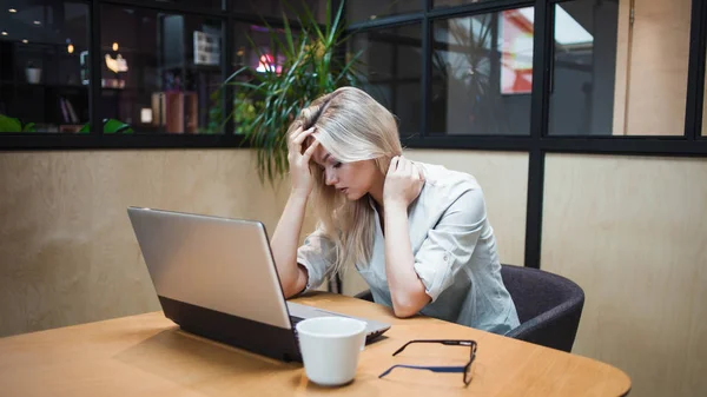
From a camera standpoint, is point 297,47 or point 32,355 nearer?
point 32,355

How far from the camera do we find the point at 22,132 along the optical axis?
8.52ft

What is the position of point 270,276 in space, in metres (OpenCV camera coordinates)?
(-0.13, 0.12, 0.96)

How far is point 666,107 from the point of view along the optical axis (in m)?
2.62

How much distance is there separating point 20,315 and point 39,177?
592 mm

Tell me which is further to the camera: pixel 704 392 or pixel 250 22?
pixel 250 22

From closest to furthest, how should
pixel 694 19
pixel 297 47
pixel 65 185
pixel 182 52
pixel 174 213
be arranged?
1. pixel 174 213
2. pixel 694 19
3. pixel 65 185
4. pixel 297 47
5. pixel 182 52

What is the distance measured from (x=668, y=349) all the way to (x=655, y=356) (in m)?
0.06

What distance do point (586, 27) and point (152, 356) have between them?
11.9 ft

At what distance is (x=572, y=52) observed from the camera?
4.26 meters

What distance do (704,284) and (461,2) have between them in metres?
1.69

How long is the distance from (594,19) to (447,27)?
1.06 meters

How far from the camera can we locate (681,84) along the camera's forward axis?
2.44 meters

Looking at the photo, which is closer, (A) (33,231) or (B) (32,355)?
(B) (32,355)

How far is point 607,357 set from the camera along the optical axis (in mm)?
2535

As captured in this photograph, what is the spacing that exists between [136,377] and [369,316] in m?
0.53

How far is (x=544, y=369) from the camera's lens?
1015 mm

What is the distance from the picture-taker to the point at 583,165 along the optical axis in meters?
2.55

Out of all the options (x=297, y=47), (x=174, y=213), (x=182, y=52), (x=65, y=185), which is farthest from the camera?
(x=182, y=52)

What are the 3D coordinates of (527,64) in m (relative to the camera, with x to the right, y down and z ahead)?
(1.06, -0.82, 3.77)

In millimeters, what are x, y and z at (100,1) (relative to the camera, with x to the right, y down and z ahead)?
(-1126, -876, 2744)

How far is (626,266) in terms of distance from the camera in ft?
8.07

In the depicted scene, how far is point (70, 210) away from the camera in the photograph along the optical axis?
107 inches
